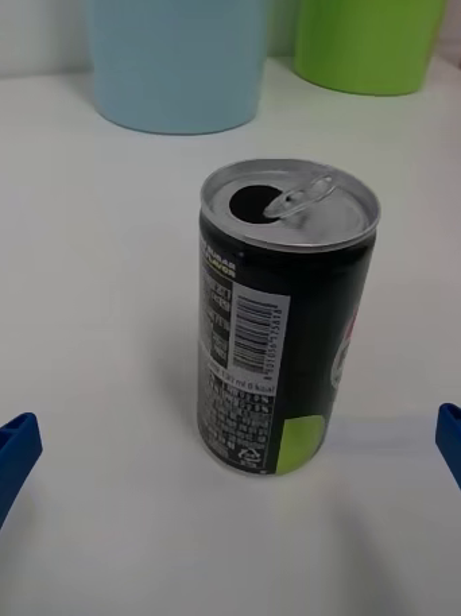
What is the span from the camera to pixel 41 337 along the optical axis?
0.25 m

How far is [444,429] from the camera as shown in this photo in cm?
14.5

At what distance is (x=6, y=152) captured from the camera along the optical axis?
40.1 centimetres

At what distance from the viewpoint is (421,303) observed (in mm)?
278

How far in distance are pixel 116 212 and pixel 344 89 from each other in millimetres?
329

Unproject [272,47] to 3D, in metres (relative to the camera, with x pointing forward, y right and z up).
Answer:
(0.617, 0.051, 0.314)

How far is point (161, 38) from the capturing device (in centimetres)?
38.7

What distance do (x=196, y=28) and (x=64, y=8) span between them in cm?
20.6

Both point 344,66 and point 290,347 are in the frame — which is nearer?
point 290,347

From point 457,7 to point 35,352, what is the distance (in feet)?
2.33

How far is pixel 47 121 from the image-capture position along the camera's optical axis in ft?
1.48

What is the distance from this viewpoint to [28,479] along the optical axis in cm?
19.6

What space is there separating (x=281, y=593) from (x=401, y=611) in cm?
3.7

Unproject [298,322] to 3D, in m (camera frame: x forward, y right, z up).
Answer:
(0.150, 0.019, -0.004)

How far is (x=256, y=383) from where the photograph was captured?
16.8cm

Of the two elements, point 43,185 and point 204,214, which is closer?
point 204,214

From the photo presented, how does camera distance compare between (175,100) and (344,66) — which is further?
(344,66)
